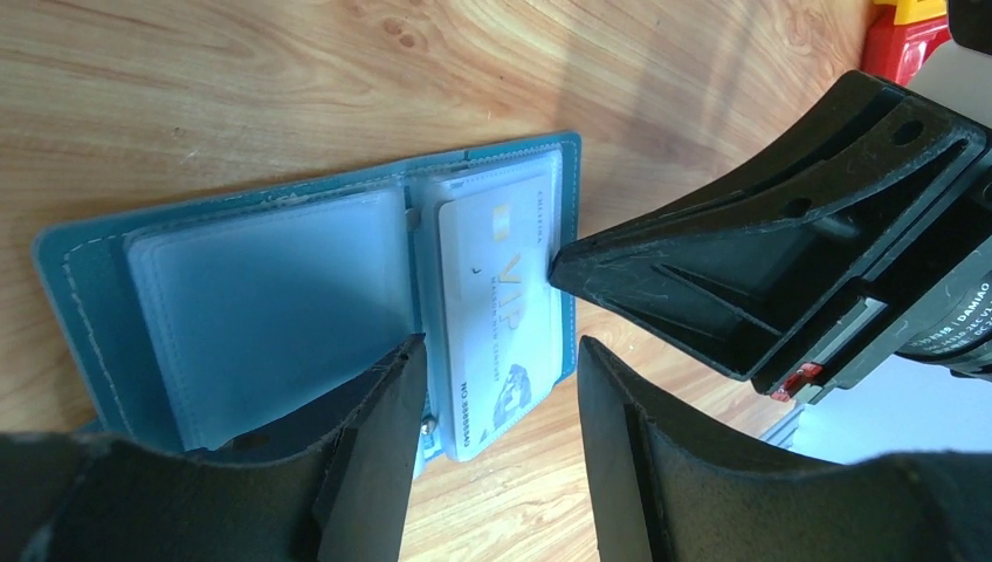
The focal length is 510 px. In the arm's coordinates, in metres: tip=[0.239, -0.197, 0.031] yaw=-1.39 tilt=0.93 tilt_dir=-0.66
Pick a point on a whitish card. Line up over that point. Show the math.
Whitish card: pixel (491, 316)
Spot straight below the gripper: (472, 333)
Gap right in the picture ~ 0.009 m
Gap up in the picture ~ 0.002 m
Picture right, in the arm's axes = (cos(yaw), sin(yaw)) = (cos(-1.39), sin(-1.39)) = (0.180, -0.984)
Picture up, in the arm's axes = (-sin(yaw), cos(yaw)) = (0.984, 0.180)
Move = gap right * picture right + gap up * picture up = 0.009 * (0.180, -0.984) + 0.002 * (0.984, 0.180) = (0.004, -0.008) m
Target = tip + move = (0.239, -0.197) + (0.004, -0.008) = (0.243, -0.205) m
Length of the move = sqrt(0.004**2 + (-0.008)**2) = 0.009 m
Lined up already (within 0.02 m)? 0.009 < 0.02, so yes
